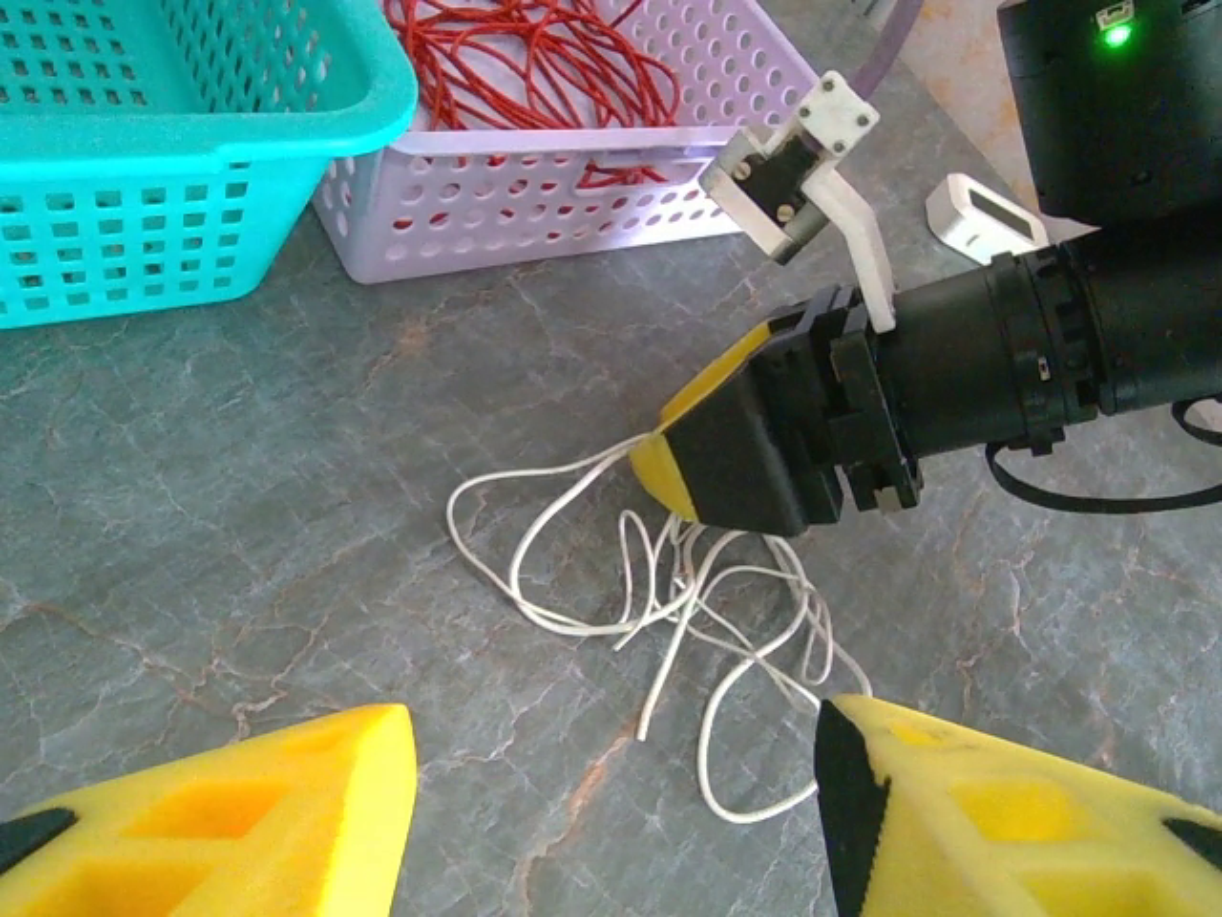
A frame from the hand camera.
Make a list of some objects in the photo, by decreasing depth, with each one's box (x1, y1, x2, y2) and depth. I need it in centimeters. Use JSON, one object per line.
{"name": "white plastic device", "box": [926, 174, 1050, 266], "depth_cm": 50.9}
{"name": "red rope", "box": [382, 0, 680, 189], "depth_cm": 40.7}
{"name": "purple plastic basket", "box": [315, 0, 815, 283], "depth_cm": 27.1}
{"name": "teal plastic basket", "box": [0, 0, 416, 329], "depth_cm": 16.8}

